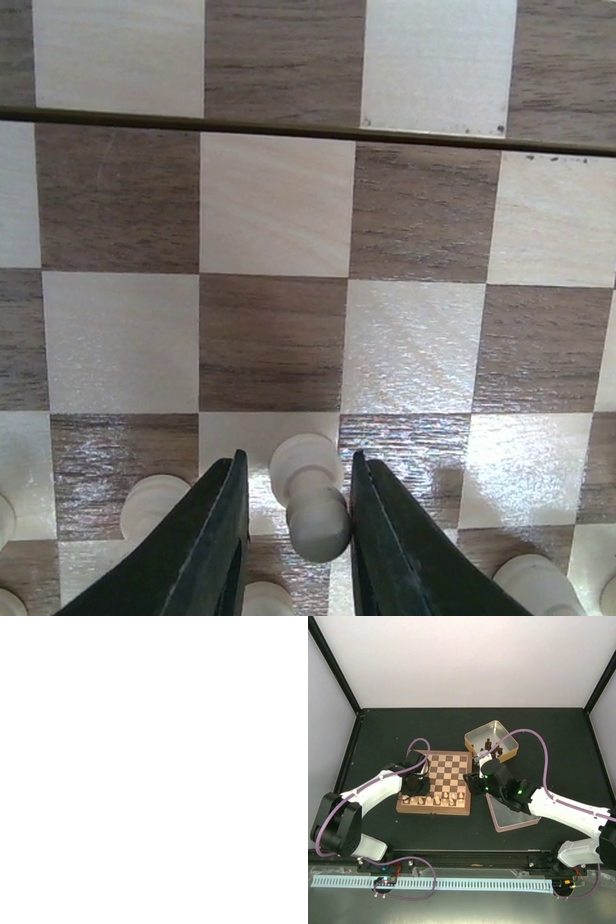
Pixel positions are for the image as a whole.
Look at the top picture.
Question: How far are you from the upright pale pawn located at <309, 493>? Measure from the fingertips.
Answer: about 0.7 cm

